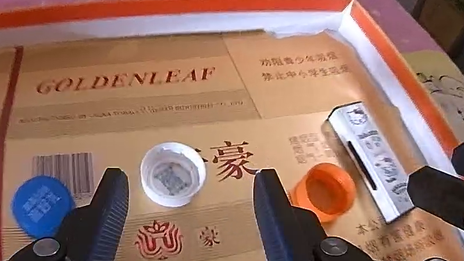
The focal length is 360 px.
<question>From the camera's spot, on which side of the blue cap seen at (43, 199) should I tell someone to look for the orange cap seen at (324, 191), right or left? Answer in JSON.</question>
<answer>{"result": "right"}</answer>
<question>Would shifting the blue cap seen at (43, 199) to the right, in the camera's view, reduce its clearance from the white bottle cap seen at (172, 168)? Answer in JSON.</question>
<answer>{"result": "yes"}</answer>
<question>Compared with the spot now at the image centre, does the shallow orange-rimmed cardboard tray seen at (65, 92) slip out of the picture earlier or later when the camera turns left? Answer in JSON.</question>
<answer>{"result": "later"}</answer>
